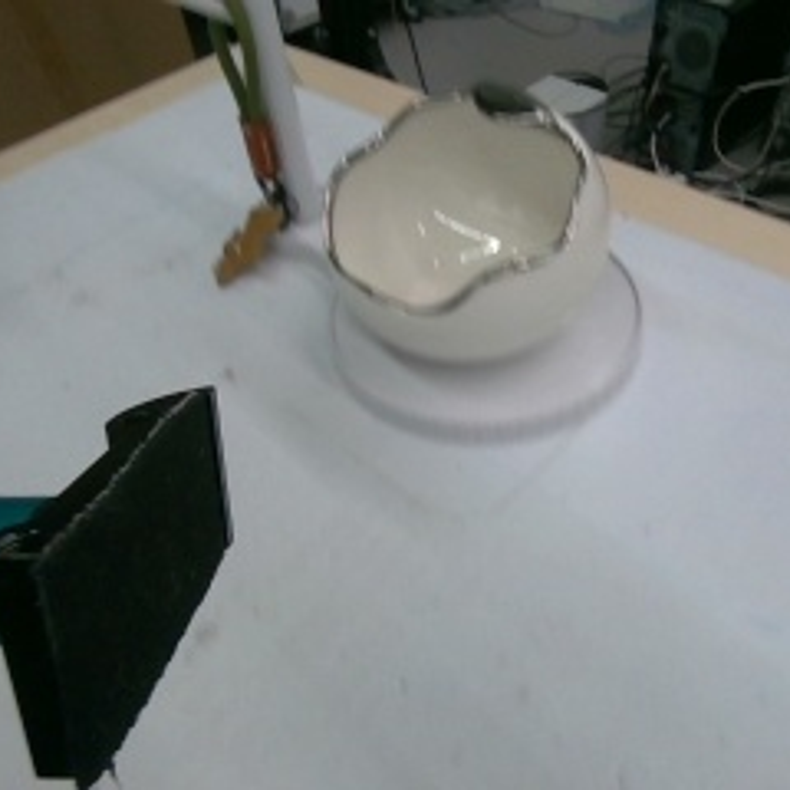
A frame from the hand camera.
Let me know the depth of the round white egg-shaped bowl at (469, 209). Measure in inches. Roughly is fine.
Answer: Approx. 14 in.
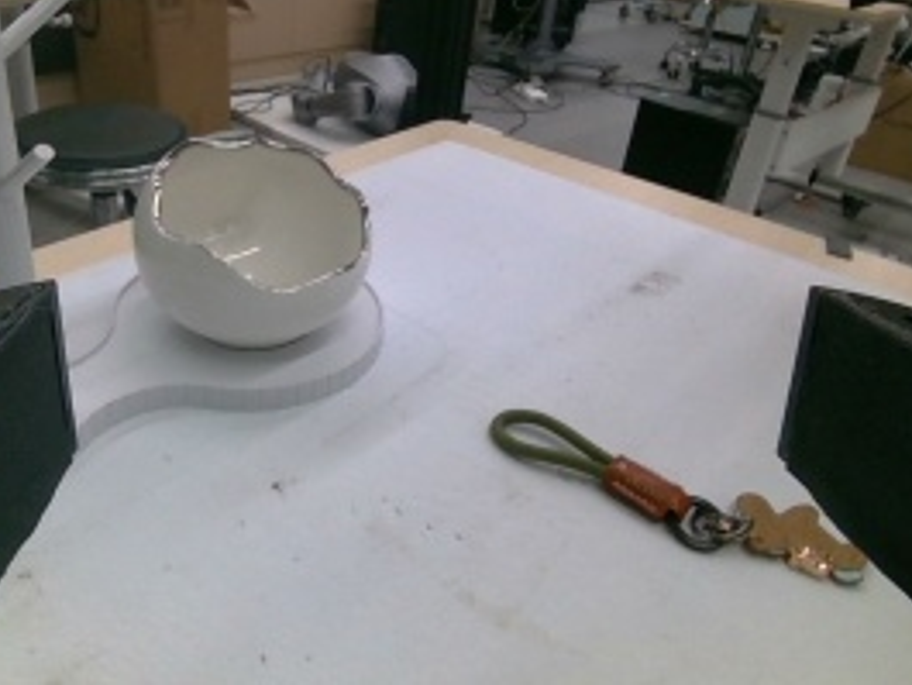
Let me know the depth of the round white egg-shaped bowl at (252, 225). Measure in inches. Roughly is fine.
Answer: Approx. 19 in.
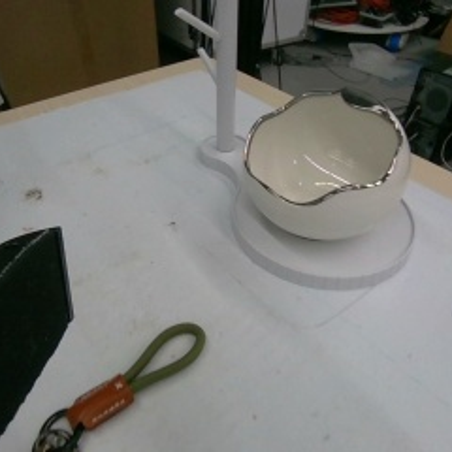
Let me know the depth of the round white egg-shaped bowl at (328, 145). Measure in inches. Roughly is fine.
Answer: Approx. 15 in.
